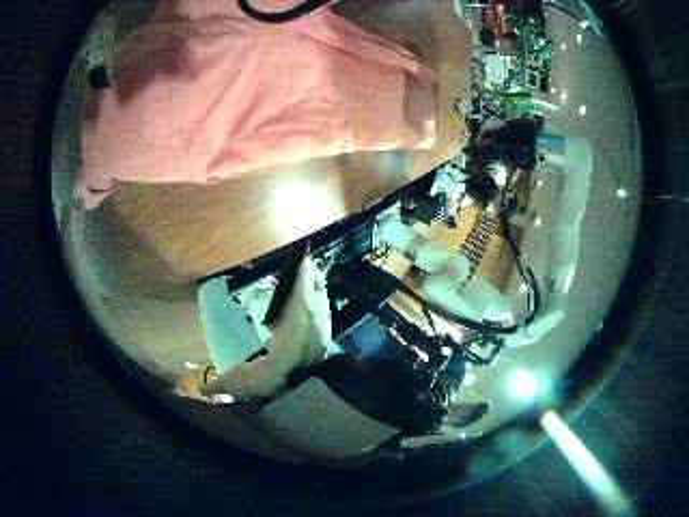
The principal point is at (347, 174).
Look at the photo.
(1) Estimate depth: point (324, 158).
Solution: Roughly 10.0 inches
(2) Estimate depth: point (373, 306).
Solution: Roughly 14.4 inches
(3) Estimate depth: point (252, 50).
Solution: Roughly 5.0 inches
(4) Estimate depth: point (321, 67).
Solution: Roughly 7.4 inches
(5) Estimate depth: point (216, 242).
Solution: Roughly 7.2 inches
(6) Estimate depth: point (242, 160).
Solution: Roughly 5.9 inches
